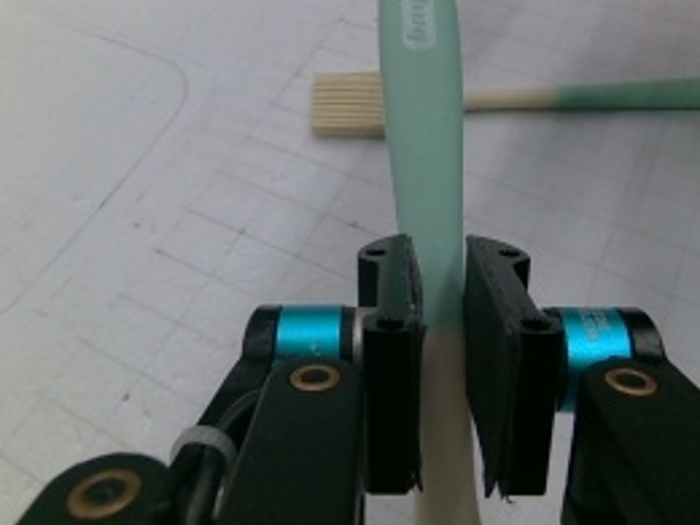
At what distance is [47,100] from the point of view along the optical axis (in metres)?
0.26

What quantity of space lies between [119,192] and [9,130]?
6.5 cm

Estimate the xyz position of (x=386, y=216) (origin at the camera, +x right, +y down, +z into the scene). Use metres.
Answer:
(0.013, -0.016, 0.210)

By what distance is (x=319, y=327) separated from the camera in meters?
0.08

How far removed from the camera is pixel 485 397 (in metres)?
0.08

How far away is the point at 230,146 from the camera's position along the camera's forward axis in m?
0.23

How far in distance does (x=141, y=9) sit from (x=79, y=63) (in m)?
0.04

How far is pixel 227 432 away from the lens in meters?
0.07

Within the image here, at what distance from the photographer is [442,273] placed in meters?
0.09

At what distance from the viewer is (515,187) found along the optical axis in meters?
0.21

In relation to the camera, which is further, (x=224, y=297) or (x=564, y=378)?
(x=224, y=297)

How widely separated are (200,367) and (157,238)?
2.14 inches

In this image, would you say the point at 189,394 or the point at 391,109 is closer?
the point at 391,109

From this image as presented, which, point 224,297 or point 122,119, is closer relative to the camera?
point 224,297

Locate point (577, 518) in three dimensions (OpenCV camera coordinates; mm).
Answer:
(27, 30, 67)

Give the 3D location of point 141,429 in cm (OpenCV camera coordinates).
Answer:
(-6.2, 5.0, 18.0)

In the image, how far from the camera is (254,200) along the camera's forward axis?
21.9 centimetres

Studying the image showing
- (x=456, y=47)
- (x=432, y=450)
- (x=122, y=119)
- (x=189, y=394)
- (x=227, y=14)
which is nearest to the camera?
(x=432, y=450)

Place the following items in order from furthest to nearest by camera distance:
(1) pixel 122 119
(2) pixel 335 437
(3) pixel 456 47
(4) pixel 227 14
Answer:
1. (4) pixel 227 14
2. (1) pixel 122 119
3. (3) pixel 456 47
4. (2) pixel 335 437

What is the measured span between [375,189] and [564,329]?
15.2cm

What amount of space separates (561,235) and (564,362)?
0.458 feet

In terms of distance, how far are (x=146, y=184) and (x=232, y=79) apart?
0.202 feet

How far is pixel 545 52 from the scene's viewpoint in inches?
9.66
